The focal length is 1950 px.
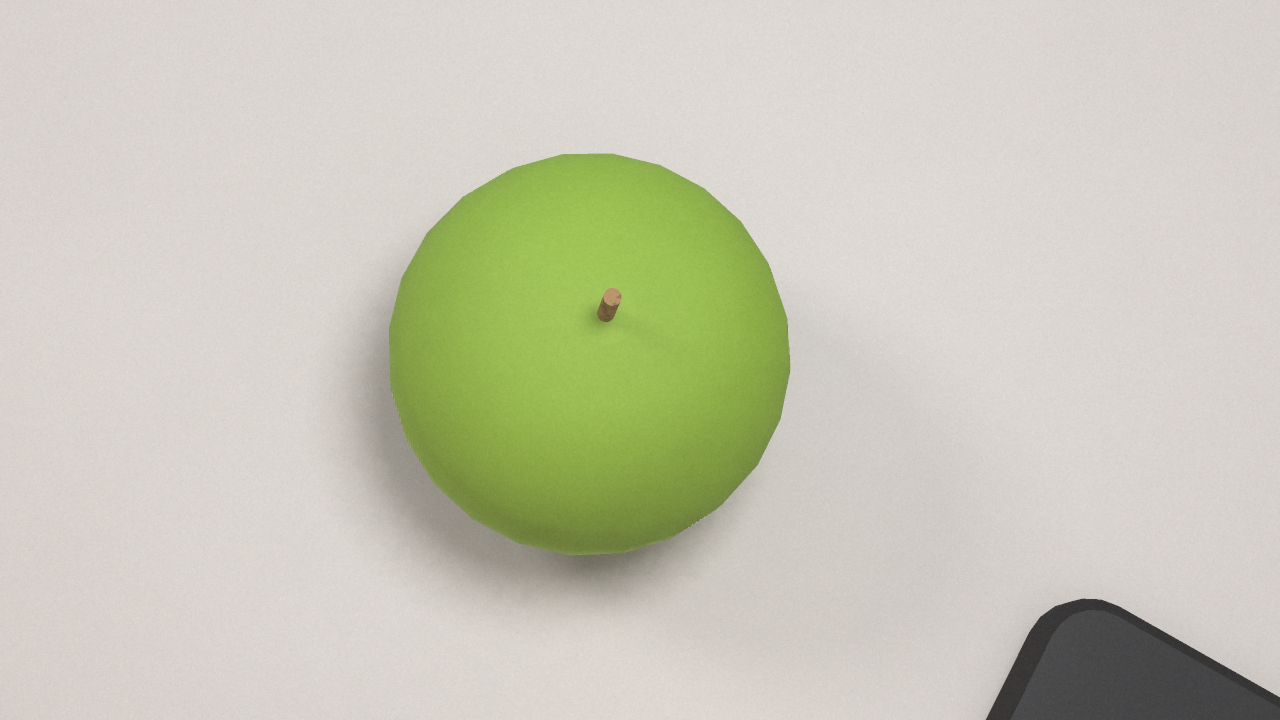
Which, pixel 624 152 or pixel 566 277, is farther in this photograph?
pixel 624 152

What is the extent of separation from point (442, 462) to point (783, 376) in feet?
0.17

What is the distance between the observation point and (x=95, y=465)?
1.048ft

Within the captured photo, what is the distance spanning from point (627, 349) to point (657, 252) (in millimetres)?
15

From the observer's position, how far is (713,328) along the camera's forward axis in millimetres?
279

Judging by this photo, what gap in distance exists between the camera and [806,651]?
1.069 ft

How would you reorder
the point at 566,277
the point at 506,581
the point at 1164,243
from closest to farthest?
the point at 566,277 → the point at 506,581 → the point at 1164,243

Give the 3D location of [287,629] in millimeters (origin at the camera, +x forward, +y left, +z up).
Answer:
(317, 57, -44)

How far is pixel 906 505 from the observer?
1.091 feet

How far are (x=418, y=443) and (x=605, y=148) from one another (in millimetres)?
74

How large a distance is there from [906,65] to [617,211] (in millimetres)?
90

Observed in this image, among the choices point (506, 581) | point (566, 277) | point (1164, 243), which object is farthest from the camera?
point (1164, 243)

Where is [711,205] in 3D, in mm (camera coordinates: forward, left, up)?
(292, -11, 23)

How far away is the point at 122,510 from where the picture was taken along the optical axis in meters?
0.32

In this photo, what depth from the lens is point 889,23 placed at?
0.35 m

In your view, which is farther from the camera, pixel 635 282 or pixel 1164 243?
pixel 1164 243

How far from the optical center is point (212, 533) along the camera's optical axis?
12.57 inches

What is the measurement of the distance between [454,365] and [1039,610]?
0.379ft

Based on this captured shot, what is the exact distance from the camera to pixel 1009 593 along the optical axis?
13.04 inches

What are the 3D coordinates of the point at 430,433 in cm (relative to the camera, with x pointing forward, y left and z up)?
(28.5, 3.1, -1.1)

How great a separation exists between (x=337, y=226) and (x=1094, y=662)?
14.6cm

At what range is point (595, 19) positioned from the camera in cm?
34.4
